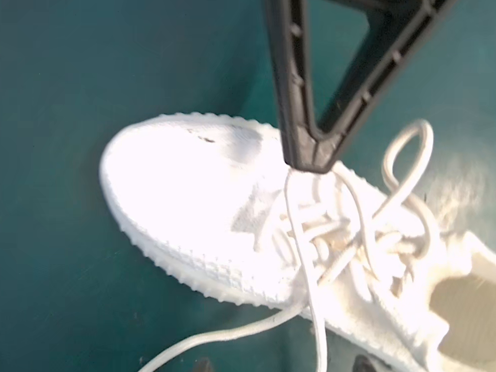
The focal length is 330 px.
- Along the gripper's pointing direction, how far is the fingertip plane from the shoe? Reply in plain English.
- The remaining forward travel before the fingers are even with the shoe is 6.7 centimeters.
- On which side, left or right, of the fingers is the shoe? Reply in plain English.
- The lateral correction needed for the shoe is to the right.
